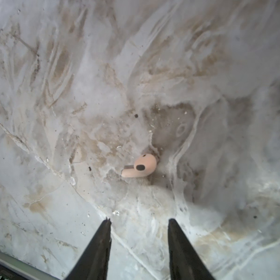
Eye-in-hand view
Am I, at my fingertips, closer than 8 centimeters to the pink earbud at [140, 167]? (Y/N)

Y

